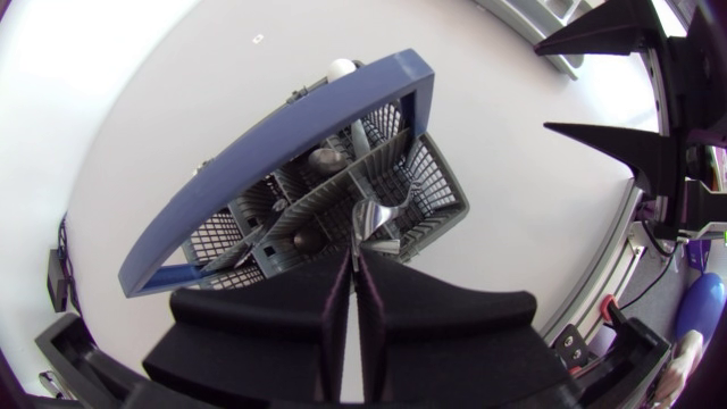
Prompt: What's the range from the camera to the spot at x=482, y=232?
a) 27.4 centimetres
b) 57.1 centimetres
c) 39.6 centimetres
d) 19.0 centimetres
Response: a)

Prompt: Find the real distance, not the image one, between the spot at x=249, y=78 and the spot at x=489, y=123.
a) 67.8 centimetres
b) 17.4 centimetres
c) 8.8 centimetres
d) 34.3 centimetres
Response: d)

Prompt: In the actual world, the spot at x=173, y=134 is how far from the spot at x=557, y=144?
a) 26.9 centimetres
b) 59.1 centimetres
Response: b)

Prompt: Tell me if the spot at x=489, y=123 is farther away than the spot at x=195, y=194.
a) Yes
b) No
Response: a)

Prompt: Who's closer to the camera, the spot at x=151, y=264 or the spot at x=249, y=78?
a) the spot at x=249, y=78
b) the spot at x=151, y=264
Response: b)

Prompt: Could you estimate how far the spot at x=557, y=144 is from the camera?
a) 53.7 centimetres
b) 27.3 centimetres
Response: b)

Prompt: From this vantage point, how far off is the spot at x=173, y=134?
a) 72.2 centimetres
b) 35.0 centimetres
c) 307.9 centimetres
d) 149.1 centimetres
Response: b)

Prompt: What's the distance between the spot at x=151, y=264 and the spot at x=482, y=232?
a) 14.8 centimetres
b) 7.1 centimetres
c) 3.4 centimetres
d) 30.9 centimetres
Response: d)

